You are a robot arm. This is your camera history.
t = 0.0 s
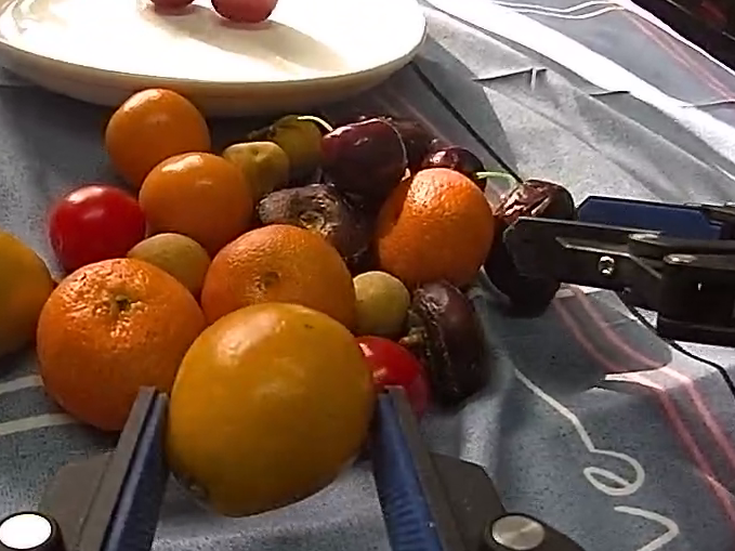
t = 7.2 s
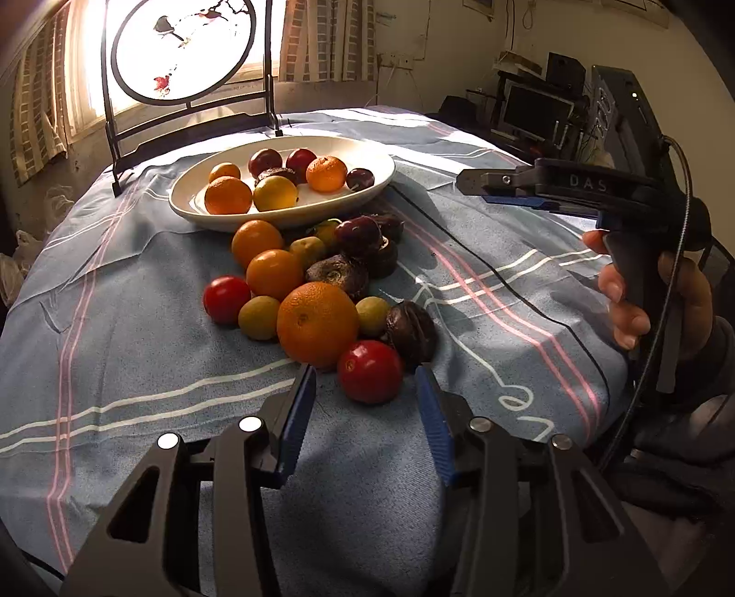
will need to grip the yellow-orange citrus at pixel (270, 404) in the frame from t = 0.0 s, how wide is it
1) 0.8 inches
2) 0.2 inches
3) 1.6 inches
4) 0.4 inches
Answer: 3
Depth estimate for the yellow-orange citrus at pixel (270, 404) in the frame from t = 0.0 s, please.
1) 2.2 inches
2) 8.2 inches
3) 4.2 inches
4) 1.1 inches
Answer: 3
